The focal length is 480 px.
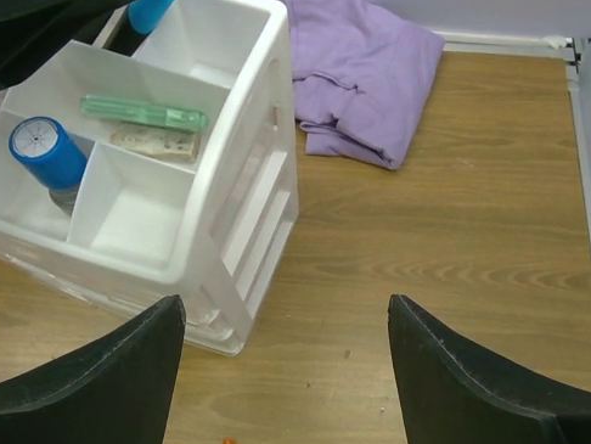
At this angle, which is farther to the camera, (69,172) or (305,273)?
(305,273)

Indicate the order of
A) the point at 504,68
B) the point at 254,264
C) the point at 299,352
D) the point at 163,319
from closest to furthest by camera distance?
the point at 163,319 → the point at 254,264 → the point at 299,352 → the point at 504,68

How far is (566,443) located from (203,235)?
0.740 ft

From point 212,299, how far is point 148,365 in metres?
0.196

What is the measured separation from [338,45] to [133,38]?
331 millimetres

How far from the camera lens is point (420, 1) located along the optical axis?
58.9 cm

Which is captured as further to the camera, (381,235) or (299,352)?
(381,235)

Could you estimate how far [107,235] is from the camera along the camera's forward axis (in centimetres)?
28.5

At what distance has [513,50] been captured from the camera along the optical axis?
0.603 meters

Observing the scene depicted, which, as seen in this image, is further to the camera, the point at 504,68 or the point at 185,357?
the point at 504,68

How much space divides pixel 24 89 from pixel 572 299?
496 mm

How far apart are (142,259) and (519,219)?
39.9 cm

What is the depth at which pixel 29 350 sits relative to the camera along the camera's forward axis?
0.462m

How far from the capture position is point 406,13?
0.606 m

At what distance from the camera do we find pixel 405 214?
1.672ft

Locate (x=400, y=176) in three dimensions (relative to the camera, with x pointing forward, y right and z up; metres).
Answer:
(0.528, 0.116, 0.049)

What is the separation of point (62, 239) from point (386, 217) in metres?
0.326

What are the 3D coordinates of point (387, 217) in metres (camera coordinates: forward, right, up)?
(0.509, 0.098, 0.005)

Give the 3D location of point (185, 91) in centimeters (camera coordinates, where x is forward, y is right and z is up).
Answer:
(27.8, -6.3, 7.4)

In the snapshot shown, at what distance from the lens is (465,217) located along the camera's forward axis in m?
0.506

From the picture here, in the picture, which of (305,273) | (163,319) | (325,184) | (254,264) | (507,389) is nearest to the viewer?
(507,389)

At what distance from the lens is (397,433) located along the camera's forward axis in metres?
0.420

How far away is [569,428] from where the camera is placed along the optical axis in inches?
1.83
